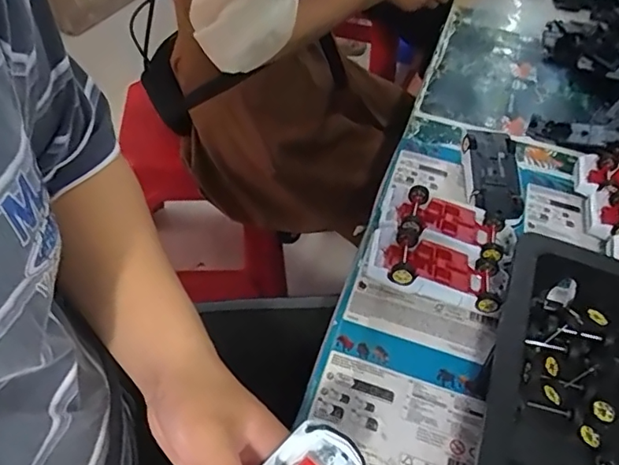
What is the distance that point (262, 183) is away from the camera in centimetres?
89.9

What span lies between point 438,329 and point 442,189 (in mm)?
192

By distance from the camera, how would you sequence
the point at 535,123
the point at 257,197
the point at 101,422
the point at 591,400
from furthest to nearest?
the point at 257,197 > the point at 535,123 > the point at 591,400 > the point at 101,422

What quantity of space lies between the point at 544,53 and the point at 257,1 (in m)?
0.442

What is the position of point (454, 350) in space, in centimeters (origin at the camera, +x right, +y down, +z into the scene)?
(12.2, 9.9, 44.6)

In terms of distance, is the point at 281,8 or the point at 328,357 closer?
the point at 328,357

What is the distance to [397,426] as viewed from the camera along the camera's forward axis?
39.7 cm

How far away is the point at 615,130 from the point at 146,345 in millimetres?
587

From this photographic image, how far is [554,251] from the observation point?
1.314ft

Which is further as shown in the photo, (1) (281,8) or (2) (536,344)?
(1) (281,8)

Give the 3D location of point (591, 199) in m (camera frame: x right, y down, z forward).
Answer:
(0.295, -0.034, 0.553)

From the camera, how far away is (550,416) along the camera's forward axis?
39.6 cm

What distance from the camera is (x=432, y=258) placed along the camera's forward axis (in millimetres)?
469

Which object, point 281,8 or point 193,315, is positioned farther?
point 281,8

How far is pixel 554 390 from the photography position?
40.7 cm

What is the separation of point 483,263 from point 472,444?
16.0 cm

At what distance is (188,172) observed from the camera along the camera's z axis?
94.0cm

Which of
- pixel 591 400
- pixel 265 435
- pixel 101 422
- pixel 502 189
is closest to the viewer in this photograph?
pixel 265 435

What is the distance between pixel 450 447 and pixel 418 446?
0.024 metres

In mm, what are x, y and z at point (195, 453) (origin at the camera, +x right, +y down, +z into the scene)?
(-61, 118, 282)

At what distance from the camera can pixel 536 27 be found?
0.846m

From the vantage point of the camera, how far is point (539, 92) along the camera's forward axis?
2.342 ft

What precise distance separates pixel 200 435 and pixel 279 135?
24.11 inches
